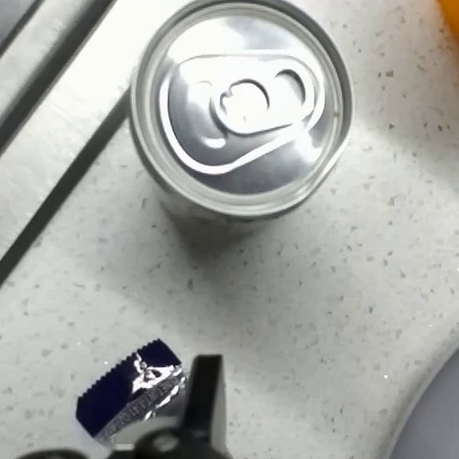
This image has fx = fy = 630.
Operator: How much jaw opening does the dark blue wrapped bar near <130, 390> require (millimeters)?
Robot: 24 mm.
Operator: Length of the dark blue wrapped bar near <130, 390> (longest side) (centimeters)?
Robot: 4 cm.
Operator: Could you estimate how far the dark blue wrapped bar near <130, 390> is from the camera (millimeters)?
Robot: 248 mm.
